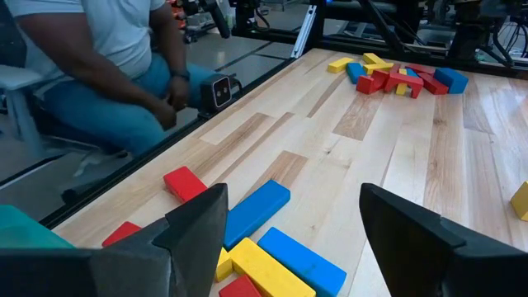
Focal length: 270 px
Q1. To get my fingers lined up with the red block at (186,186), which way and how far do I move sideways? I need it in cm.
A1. 10.2 left

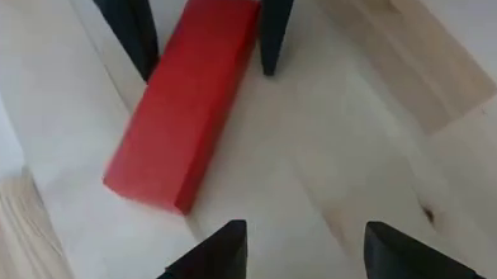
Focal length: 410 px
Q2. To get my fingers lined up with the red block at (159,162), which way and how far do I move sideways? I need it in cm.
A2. 4.9 left

